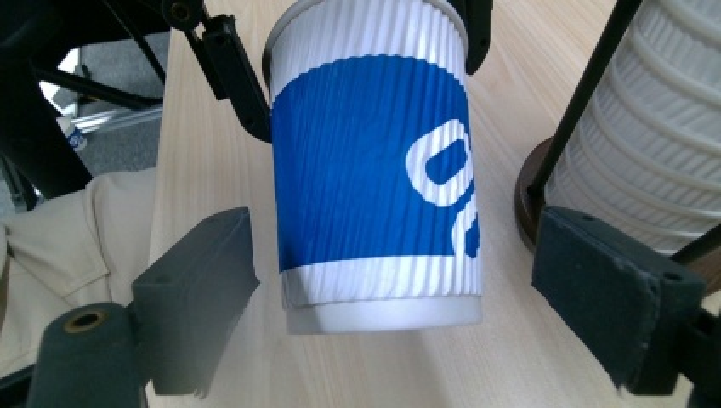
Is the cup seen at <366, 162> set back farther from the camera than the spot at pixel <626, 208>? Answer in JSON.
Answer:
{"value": false}
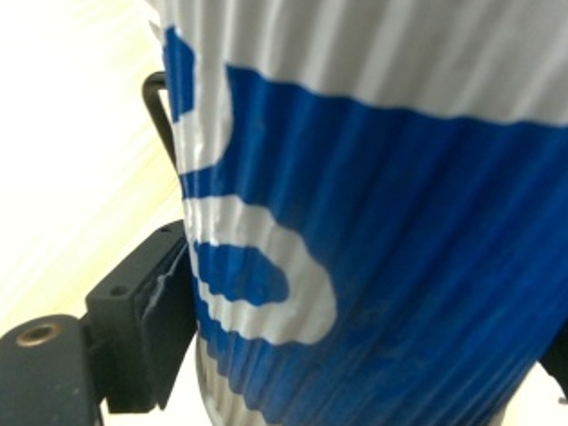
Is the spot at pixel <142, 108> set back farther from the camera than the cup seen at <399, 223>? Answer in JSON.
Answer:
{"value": true}
